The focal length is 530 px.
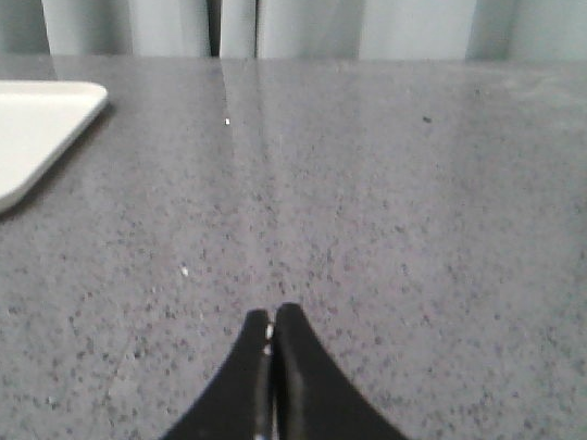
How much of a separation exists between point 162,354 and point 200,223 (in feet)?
0.321

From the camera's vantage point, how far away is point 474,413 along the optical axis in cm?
19.2

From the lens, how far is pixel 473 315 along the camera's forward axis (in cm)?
23.4

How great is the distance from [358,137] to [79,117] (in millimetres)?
223

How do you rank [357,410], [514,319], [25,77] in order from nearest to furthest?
[357,410] < [514,319] < [25,77]

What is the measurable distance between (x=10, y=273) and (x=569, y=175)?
0.331m

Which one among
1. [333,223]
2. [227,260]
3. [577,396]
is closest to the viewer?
[577,396]

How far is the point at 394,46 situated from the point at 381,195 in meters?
0.331

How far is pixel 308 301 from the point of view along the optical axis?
0.786 ft

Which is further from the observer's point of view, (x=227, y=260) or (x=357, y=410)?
(x=227, y=260)

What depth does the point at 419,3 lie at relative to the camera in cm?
57.1

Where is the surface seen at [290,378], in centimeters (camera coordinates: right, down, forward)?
(0.0, 2.5, 8.5)

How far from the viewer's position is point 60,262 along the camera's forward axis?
261 millimetres

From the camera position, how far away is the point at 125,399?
0.192m

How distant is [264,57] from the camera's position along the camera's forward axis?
0.594m

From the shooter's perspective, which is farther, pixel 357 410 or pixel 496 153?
pixel 496 153

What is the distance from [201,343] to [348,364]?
5.9 centimetres

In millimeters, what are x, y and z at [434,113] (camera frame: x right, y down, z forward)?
(117, -89, 450)

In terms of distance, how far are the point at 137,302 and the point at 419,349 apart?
0.121m

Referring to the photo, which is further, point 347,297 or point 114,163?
point 114,163

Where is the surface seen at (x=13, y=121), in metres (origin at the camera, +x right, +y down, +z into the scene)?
(-0.223, -0.079, 0.418)

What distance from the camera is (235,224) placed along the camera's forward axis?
0.964ft

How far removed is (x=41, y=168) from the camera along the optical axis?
12.73 inches
